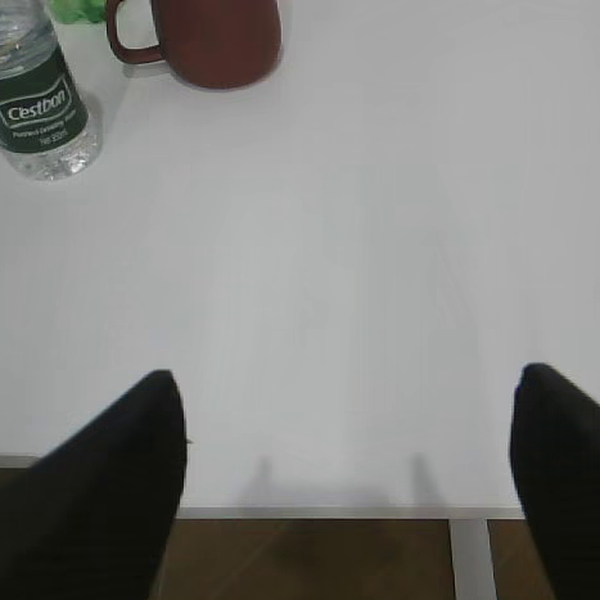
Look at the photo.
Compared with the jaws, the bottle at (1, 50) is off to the left.
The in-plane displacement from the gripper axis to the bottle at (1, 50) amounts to 0.18 metres left and 0.05 metres up.
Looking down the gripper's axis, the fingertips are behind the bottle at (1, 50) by 0.27 metres.
